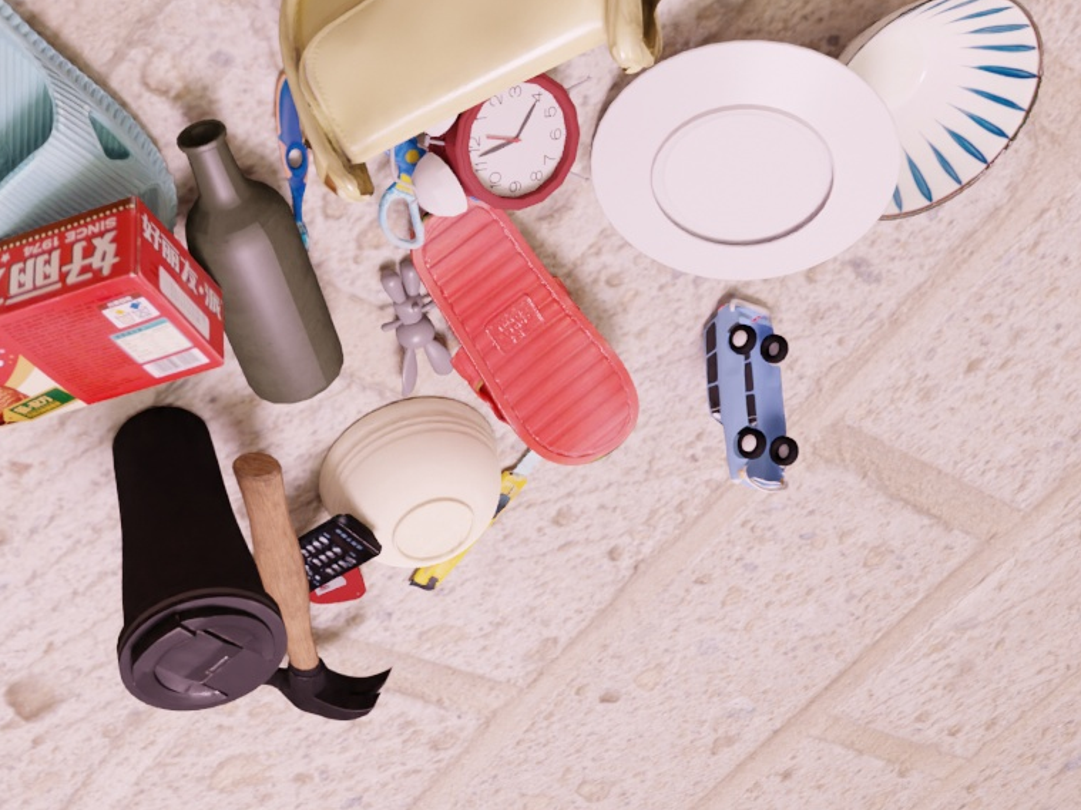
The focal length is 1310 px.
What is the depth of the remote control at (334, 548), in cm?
103.2
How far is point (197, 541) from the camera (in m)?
0.837
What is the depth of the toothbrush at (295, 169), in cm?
85.6
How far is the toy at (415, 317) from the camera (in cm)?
95.8
